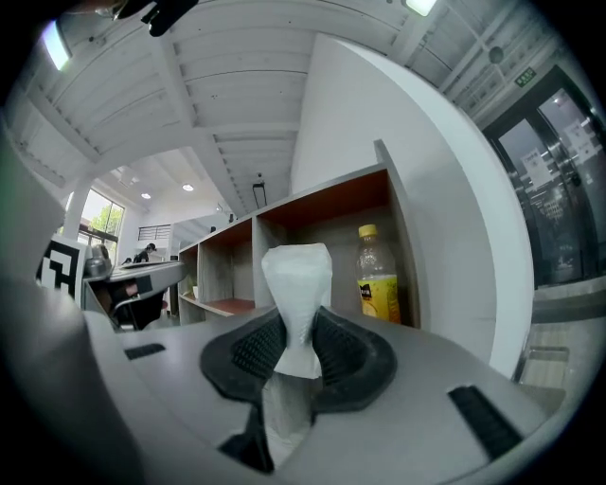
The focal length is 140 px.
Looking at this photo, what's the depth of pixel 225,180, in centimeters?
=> Roughly 231.5 cm.
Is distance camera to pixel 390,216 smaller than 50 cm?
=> Yes.
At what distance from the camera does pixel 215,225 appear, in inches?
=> Roughly 199.7 in.
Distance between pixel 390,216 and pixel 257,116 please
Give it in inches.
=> Roughly 74.4 in.
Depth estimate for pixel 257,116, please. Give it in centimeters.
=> Roughly 133.8 cm.
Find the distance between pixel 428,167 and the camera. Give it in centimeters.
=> Roughly 20.2 cm.
